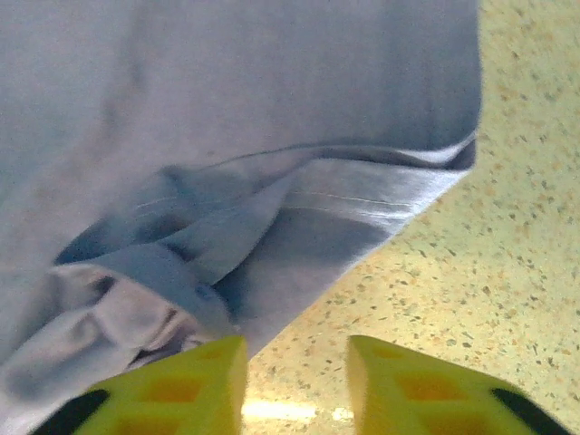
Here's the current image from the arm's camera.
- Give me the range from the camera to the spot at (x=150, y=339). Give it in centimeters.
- 12.4 cm
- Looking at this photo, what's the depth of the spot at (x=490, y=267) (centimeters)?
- 14.5 cm
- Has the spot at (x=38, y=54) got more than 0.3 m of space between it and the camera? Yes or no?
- No
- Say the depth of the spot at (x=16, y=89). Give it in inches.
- 6.1 in
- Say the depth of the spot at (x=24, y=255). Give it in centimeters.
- 15.7 cm
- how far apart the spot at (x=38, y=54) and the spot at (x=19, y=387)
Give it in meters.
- 0.134 m
